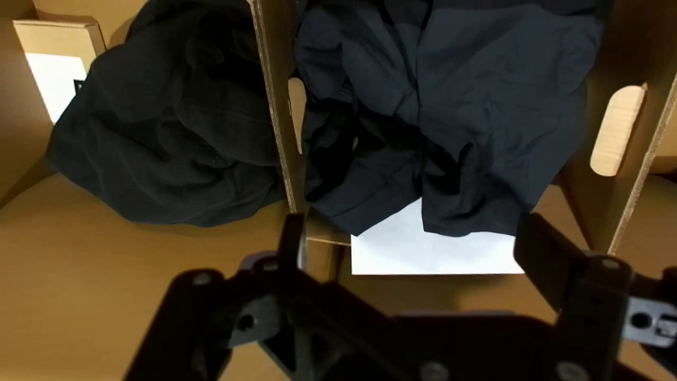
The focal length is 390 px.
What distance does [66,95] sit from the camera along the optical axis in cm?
68.5

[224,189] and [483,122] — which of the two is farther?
[224,189]

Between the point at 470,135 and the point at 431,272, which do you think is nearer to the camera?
the point at 470,135

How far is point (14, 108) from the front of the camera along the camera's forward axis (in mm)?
655

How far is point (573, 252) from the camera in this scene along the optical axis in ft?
0.42

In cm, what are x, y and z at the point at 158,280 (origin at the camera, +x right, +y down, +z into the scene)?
(-24.3, 11.8, 51.7)

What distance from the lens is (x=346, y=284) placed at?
522 mm

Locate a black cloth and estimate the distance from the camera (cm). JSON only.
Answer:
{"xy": [175, 126], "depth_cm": 54.2}

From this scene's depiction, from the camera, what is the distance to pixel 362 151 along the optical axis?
0.43 m

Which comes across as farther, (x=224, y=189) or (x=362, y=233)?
(x=224, y=189)

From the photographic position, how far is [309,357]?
0.323 feet

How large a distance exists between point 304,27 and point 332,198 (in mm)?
179

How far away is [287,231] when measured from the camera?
0.14 m

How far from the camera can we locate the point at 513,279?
511 mm

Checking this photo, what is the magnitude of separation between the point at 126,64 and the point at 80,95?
0.10 m

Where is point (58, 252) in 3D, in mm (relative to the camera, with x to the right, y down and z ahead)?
(-402, 86, 554)

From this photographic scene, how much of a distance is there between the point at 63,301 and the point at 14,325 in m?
0.06

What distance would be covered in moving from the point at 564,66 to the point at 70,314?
632 millimetres
